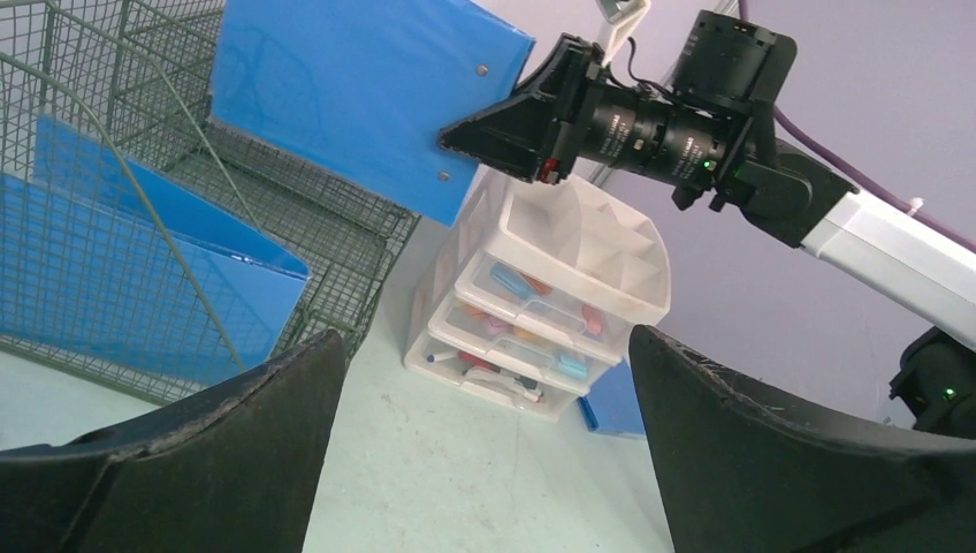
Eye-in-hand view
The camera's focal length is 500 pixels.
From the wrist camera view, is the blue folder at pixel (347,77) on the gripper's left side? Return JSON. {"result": true}
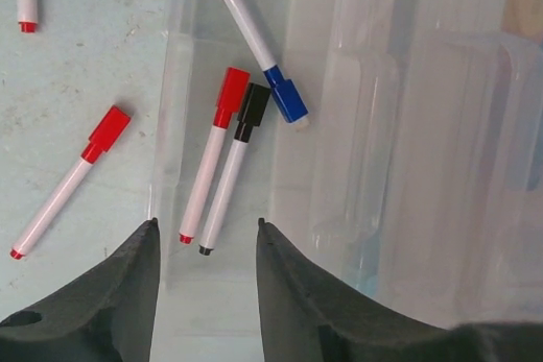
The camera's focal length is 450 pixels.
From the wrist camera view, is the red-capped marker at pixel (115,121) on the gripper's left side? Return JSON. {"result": true}
